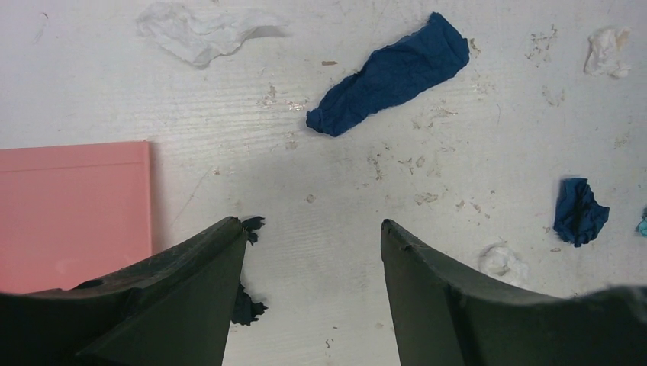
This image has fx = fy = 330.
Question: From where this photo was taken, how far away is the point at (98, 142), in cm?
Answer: around 24.3 centimetres

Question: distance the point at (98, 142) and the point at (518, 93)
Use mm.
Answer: around 349 millimetres

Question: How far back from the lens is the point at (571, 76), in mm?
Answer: around 298 millimetres

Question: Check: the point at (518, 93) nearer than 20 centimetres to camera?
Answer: no

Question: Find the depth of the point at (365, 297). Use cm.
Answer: around 29.1 centimetres

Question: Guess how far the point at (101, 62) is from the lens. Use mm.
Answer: around 238 millimetres

